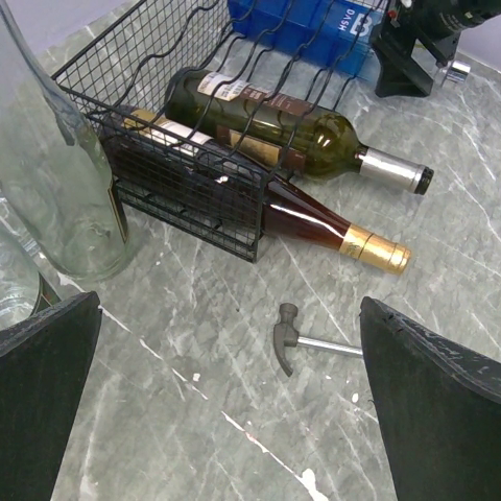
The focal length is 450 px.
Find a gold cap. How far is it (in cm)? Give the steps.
Position in the image: (366, 247)
Edge pixels: (344, 237), (407, 263)
Size in pixels = sqrt((407 - 344)^2 + (263 - 237)^2) = 68 px
Actual size: about 6.2 cm
Distance from the camera = focal length * actual size / size in pixels = 450 * 6.2 / 68 = 41.0 cm
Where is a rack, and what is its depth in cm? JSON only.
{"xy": [166, 37], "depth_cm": 62.8}
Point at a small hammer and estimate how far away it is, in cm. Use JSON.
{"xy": [286, 338], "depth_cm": 40.8}
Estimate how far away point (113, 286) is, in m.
0.441
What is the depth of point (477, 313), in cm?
44.7
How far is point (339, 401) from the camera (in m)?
0.399
